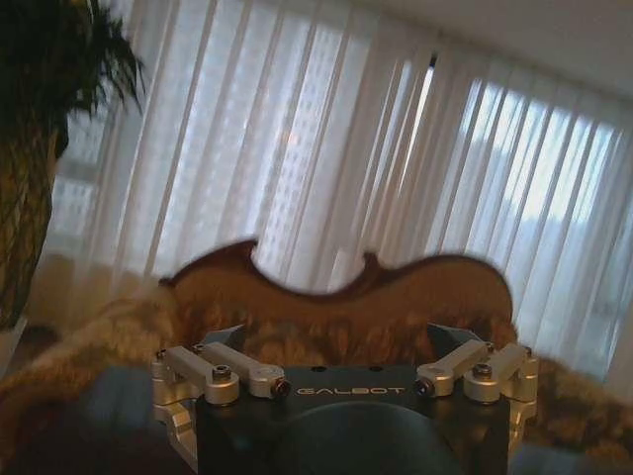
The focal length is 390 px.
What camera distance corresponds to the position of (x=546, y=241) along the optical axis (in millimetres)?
2590

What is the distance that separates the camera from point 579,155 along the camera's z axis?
2.57 metres

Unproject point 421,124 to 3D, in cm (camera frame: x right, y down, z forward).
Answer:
(65.3, -72.5, 240.6)

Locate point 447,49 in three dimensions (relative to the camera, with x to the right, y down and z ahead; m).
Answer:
(0.807, -1.176, 2.380)

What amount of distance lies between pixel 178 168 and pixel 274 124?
0.60 metres

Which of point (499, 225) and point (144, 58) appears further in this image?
point (499, 225)

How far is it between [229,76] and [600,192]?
252.3 centimetres

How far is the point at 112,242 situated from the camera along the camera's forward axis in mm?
2183

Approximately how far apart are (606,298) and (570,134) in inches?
46.04

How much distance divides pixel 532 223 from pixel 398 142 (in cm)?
106.9

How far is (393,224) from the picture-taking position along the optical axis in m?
2.43

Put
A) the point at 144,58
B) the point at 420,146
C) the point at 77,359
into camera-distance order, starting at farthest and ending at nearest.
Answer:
the point at 420,146 → the point at 144,58 → the point at 77,359

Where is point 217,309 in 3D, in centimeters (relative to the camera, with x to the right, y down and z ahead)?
(-37.2, 25.5, 146.1)

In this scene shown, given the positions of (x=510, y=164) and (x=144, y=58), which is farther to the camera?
(x=510, y=164)

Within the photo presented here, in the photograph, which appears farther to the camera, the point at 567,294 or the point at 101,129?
the point at 567,294

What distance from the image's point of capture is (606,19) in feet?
5.48

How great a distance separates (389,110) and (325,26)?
0.60 m

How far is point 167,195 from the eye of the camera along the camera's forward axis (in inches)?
86.40

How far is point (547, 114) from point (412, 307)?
174.5 cm

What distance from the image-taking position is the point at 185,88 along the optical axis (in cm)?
215.3

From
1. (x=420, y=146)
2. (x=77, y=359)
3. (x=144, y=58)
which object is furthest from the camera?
(x=420, y=146)

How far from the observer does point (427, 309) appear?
169.1 centimetres

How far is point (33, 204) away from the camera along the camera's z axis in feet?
4.75
